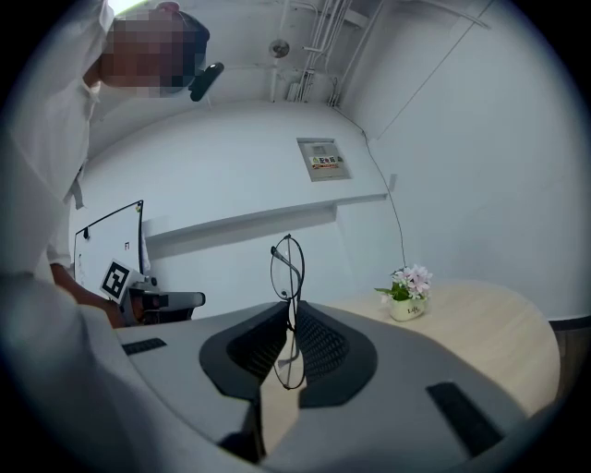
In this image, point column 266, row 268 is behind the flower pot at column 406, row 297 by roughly 713 mm.
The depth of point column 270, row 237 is 1165 mm.
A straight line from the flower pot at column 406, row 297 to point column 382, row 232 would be 1067 mm long.
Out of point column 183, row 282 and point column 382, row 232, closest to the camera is point column 183, row 282.
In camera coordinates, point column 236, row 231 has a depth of 1119 mm.
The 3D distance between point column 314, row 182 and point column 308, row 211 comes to 269 mm.
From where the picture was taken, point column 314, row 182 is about 1205 mm away.
